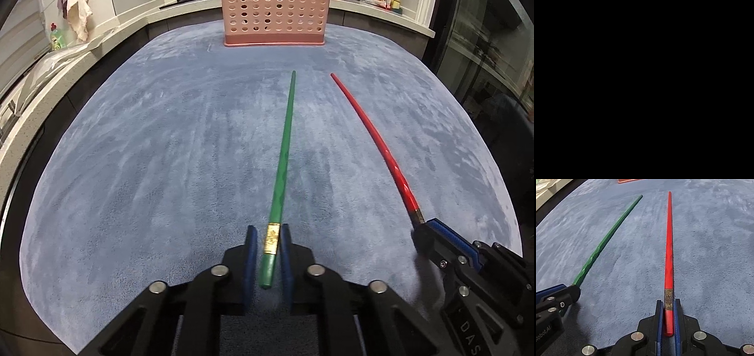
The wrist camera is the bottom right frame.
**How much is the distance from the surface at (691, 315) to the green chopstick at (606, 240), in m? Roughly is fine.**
0.15 meters

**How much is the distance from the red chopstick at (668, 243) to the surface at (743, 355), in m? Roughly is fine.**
0.14 meters

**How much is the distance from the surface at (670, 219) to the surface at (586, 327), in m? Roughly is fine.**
0.17 meters

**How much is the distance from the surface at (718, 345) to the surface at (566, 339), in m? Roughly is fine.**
0.14 meters

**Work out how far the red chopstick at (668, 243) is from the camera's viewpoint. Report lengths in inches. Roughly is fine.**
7 inches

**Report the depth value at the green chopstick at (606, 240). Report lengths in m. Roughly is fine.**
0.21 meters

